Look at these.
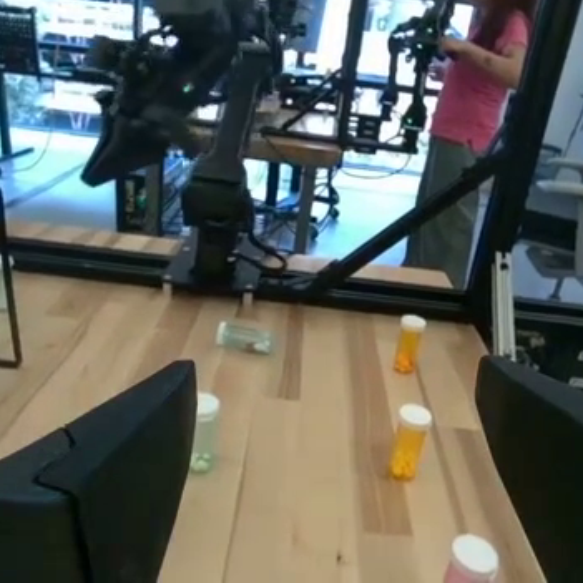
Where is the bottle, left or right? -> right
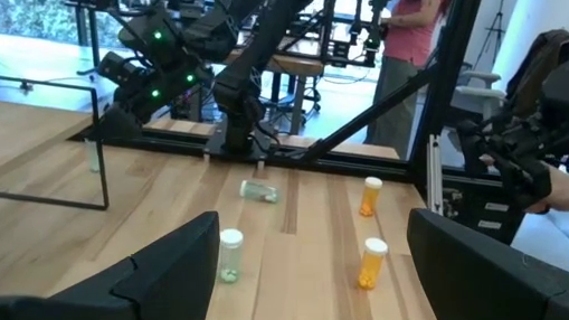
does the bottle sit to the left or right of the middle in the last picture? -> right
